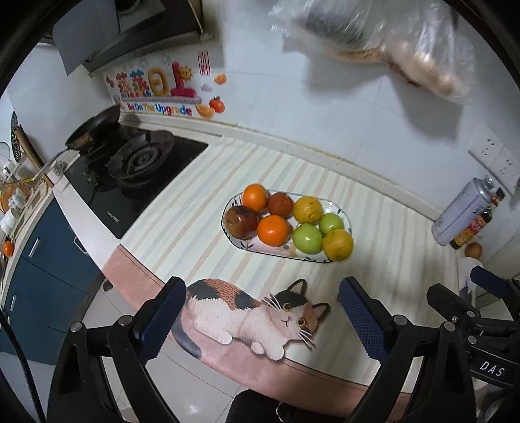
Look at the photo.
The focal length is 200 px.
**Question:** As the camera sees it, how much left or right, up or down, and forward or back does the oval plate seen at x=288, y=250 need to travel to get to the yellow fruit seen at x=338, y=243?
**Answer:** 8.1 cm right; 2.0 cm up; 6.7 cm back

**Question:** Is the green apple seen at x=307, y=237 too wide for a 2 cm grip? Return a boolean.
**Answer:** true

